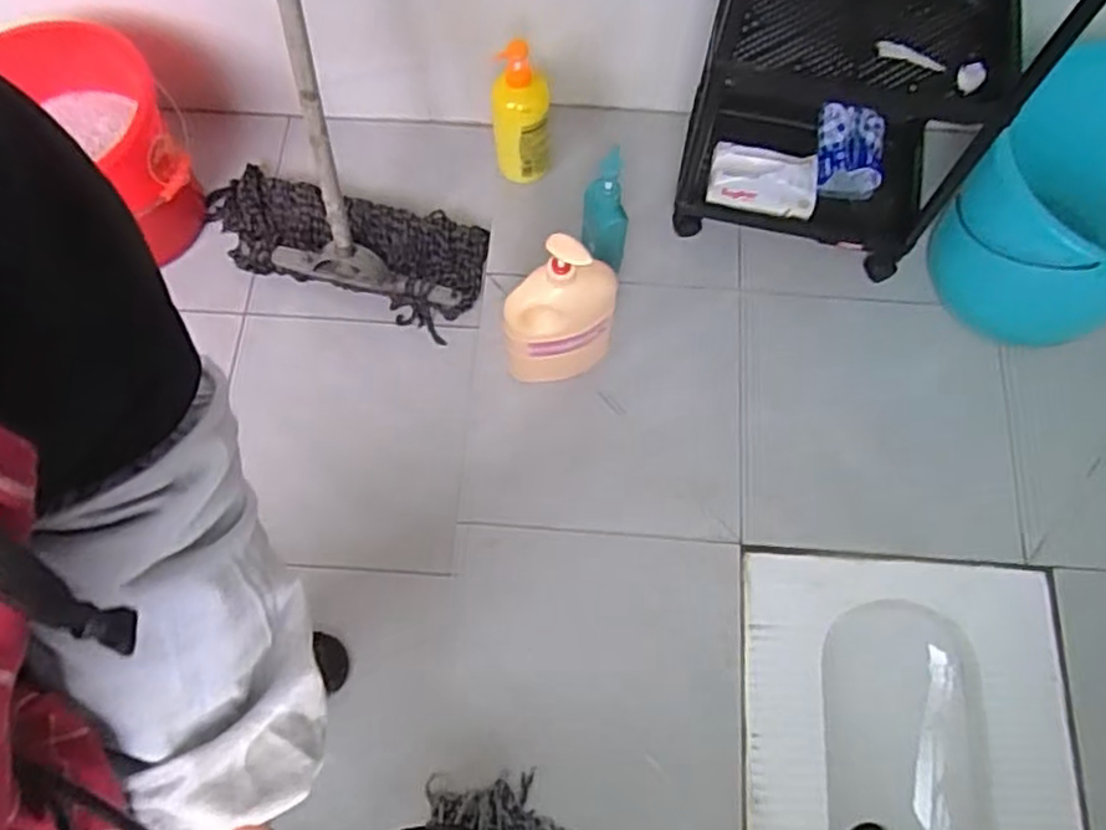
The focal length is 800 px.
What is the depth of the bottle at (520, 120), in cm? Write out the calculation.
Opposite edges: (521, 39), (520, 184)
True size: about 21.9 cm
Size in the image = sqrt((521 - 520)^2 + (184 - 39)^2) = 145 px
Depth = focal length * true size / size in the image = 800 * 21.9 / 145 = 120.8 cm
